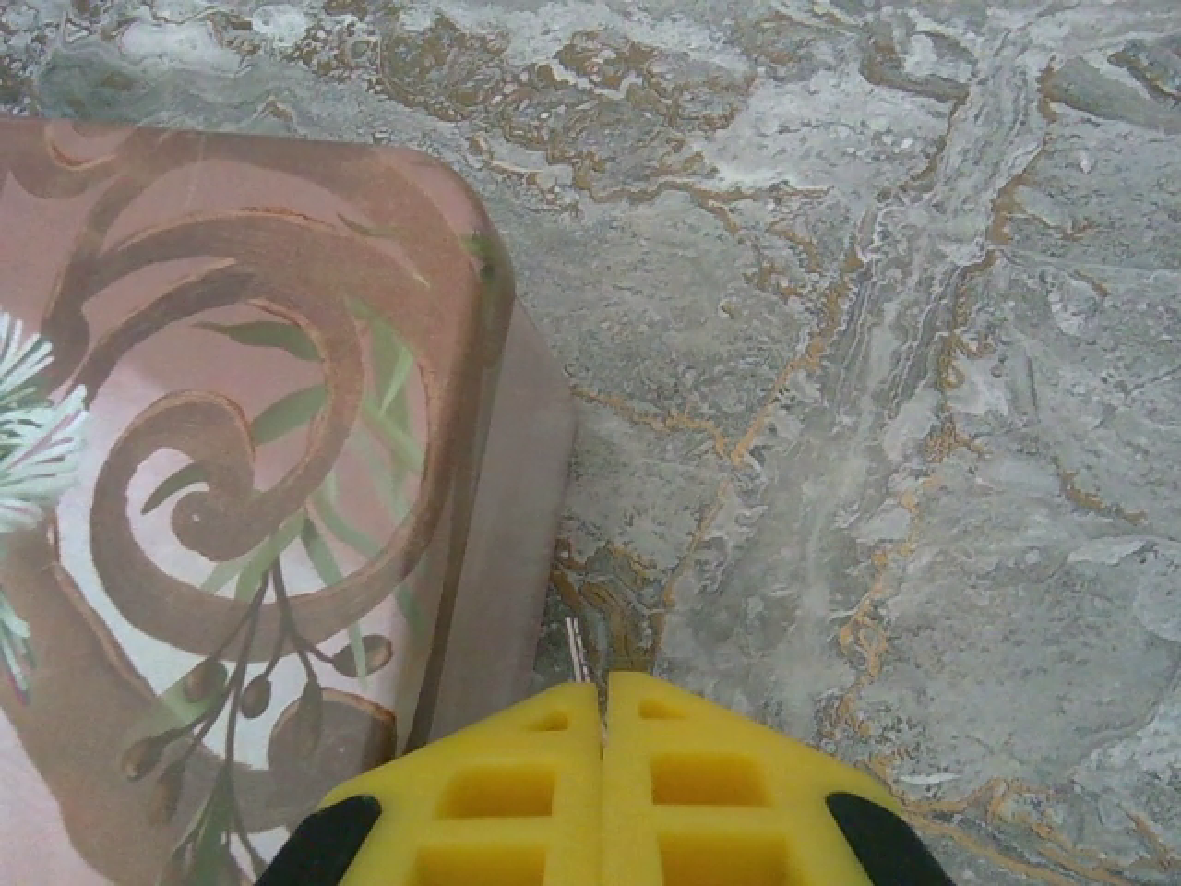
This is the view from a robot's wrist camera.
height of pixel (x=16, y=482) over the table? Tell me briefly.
It's 8.4 cm up.
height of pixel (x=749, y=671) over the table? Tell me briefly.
It's 0.0 cm up.
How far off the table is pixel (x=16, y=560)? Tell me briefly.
It's 8.4 cm up.
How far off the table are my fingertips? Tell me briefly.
I'd estimate 6.0 cm.
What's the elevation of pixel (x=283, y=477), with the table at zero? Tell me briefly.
Its height is 8.3 cm.
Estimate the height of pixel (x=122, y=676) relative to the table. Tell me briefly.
It's 8.4 cm up.
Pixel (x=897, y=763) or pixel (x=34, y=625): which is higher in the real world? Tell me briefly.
It's pixel (x=34, y=625).
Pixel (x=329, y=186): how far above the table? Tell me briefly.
Its height is 8.1 cm.
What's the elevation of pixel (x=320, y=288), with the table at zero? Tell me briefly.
Its height is 8.3 cm.
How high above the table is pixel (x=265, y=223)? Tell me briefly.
It's 8.2 cm up.
